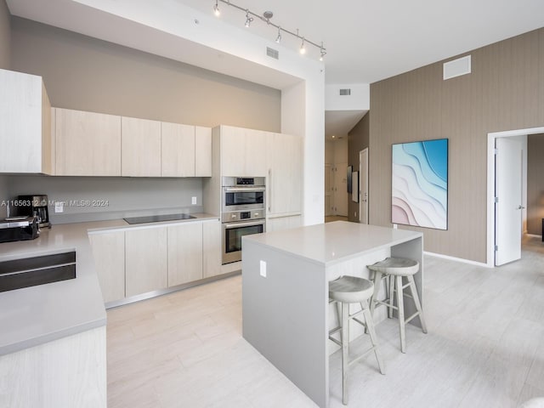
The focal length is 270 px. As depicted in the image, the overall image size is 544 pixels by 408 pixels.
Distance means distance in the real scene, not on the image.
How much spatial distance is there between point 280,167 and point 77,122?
2587mm

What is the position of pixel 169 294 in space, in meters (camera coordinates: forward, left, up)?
(3.30, 1.23, -1.09)

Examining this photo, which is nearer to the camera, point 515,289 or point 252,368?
point 252,368

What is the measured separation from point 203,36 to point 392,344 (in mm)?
3847

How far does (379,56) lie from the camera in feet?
14.7

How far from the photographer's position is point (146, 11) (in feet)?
9.64

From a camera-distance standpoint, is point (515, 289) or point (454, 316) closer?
point (454, 316)

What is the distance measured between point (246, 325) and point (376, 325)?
122 centimetres

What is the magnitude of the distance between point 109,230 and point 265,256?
1802 millimetres

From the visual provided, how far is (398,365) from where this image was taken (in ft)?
6.60

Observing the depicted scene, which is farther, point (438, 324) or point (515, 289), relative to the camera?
point (515, 289)

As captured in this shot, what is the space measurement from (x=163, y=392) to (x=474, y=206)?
4.83 metres

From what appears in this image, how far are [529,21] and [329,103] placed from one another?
3.11 meters

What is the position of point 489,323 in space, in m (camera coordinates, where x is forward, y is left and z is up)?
(2.58, -2.04, -1.12)

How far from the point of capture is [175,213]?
3.83m

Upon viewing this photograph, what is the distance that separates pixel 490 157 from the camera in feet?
13.6

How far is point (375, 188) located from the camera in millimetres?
5723

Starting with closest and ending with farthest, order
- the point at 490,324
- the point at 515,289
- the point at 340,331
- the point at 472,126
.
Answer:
the point at 340,331 < the point at 490,324 < the point at 515,289 < the point at 472,126

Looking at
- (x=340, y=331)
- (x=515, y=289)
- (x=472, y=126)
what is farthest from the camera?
(x=472, y=126)

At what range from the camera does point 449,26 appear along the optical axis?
11.9 ft

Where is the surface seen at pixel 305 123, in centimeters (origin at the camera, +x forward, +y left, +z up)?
(457, -56, 134)

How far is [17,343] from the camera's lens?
0.76 metres

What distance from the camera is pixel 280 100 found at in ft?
16.4
